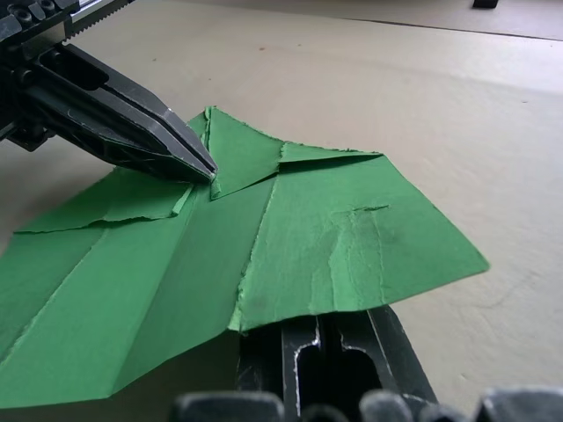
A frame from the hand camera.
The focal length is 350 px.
Input: Along the viewing direction, how far away is point column 226, row 178?
Output: 13.2 centimetres
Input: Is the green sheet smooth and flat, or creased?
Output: The green sheet is creased, with several fold lines and raised flaps.
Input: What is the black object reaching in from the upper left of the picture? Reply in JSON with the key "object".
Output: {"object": "robot gripper"}
Input: How far would I have to move to get from the paper located at column 343, row 237 to point column 538, row 136 in a straight line?
Output: 10.2 centimetres
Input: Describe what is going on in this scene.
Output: A creased sheet of green paper or thin card is spread over a pale, plain surface. A black mechanical gripper reaches in from the upper left with its tip at the sheet, while the jaws of another black gripper show at the bottom of the view.
Input: depth of point column 470, row 179
Output: 11.8 centimetres
Input: Depth reading at the paper located at column 343, row 237?
Output: 7.4 centimetres
